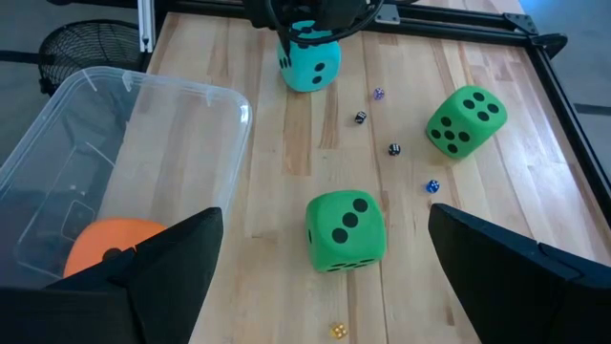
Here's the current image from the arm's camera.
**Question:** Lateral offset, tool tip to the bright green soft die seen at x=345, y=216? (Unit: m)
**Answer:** right by 0.034 m

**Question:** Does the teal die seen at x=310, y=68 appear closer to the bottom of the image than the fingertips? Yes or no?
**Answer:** no

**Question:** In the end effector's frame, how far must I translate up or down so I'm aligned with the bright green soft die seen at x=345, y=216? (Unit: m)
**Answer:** down by 0.112 m

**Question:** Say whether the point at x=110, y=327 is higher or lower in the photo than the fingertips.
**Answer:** lower

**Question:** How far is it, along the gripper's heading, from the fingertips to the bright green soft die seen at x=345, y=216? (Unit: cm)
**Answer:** about 20.6 cm

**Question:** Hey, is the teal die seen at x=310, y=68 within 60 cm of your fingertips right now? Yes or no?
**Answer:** yes

